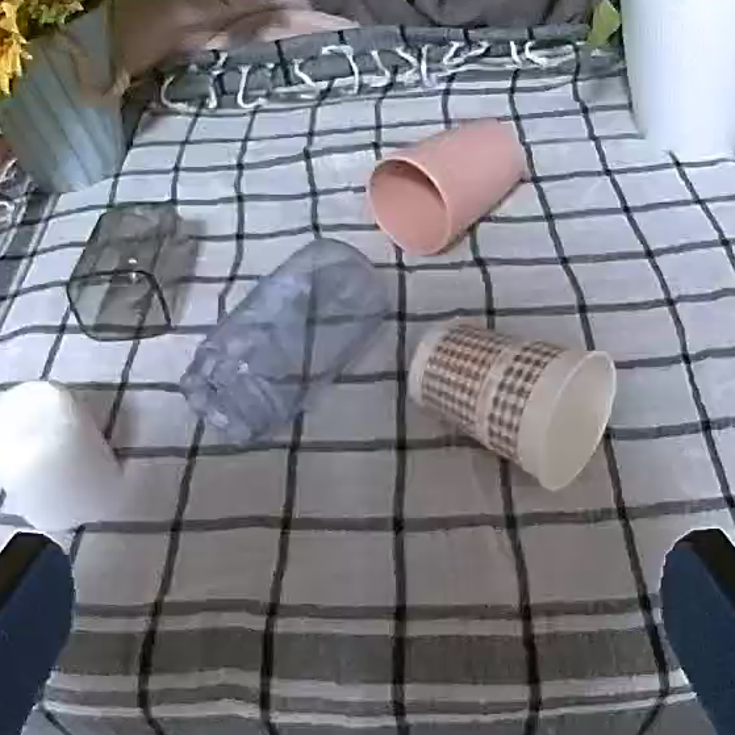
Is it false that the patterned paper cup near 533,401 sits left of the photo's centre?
Yes

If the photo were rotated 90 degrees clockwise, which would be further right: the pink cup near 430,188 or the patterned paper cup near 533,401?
The pink cup

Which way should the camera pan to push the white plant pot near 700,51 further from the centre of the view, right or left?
Left

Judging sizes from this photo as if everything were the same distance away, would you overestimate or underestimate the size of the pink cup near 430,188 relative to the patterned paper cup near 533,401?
Underestimate

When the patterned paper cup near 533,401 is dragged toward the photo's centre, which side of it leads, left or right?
Left

